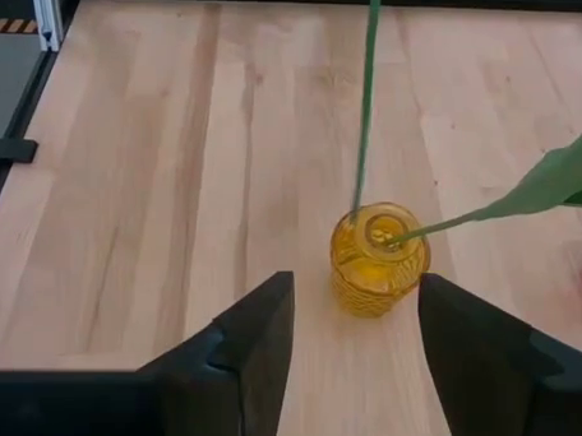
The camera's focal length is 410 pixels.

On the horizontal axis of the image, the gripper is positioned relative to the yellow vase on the left.
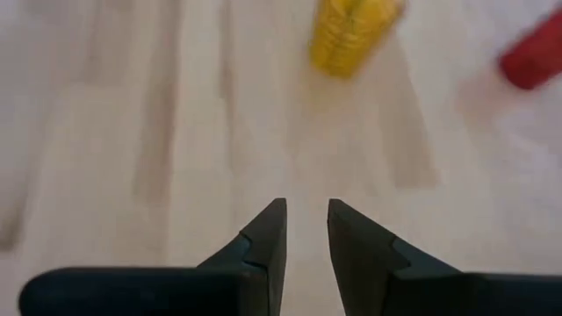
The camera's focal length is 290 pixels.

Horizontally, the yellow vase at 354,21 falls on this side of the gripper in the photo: right
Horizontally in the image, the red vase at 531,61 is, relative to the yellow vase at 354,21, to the right.
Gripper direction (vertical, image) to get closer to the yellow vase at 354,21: up.
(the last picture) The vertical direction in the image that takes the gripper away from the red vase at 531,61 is down.
